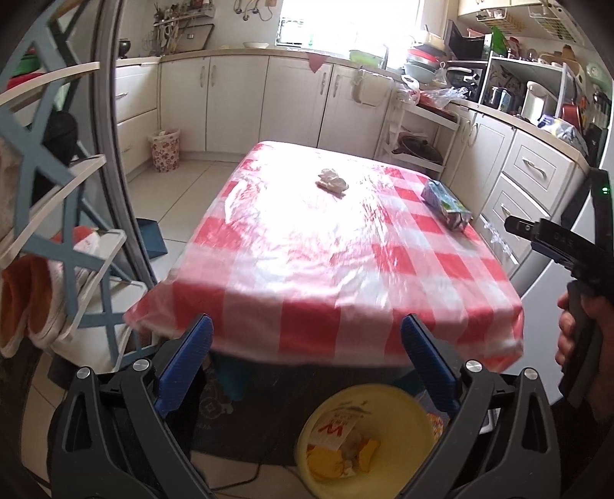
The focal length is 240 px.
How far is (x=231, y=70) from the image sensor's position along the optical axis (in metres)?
1.056

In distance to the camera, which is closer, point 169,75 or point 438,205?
point 438,205

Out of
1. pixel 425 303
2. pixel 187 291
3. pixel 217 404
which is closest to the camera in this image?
pixel 187 291

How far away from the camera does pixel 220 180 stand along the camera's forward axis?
4.191ft

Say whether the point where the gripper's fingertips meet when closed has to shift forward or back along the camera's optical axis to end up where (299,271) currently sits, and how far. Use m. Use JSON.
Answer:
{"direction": "forward", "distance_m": 0.119}

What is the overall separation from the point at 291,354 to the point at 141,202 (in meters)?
1.218

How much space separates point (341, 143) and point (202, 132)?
0.906m

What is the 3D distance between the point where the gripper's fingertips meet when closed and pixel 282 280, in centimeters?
10.6

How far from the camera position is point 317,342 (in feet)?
0.710

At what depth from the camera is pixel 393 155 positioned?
112.9cm

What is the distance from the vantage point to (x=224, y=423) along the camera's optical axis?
0.426 metres

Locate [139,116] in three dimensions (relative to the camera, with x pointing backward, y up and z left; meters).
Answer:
(-0.996, 0.801, 1.005)

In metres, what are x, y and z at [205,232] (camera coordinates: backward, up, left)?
(-0.269, 0.021, 0.121)

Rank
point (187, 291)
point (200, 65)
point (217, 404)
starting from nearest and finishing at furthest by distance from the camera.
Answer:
point (187, 291), point (217, 404), point (200, 65)

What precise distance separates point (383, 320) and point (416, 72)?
151.7 cm

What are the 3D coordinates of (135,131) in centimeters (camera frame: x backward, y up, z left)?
(-101.4, 71.1, 102.2)

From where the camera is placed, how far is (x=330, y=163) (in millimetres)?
521

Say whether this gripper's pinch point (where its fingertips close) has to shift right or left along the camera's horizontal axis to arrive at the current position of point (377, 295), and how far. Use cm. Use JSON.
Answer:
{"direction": "right", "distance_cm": 7.7}

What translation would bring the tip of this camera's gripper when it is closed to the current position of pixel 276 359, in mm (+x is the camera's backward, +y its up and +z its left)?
(-86, -74, 29)

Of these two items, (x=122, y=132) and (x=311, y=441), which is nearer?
(x=311, y=441)

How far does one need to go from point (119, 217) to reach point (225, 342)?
48.9cm

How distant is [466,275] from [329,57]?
1.335 metres

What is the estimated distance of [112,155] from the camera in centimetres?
36.0

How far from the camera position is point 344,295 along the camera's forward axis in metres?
0.233

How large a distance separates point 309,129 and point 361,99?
0.375m

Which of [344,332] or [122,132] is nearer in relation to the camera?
[344,332]

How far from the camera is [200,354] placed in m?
0.095
